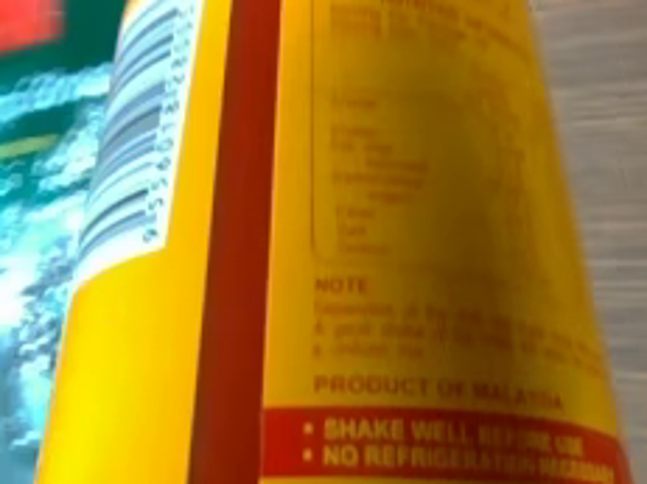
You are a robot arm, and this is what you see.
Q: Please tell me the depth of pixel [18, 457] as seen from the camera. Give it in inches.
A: 9 inches
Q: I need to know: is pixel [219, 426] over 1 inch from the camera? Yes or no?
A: yes
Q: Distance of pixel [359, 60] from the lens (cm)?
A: 8 centimetres
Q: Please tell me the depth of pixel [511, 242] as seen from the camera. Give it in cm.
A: 7 centimetres
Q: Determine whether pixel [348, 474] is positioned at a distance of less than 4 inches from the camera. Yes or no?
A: yes
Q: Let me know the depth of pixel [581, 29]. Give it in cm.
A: 21 centimetres
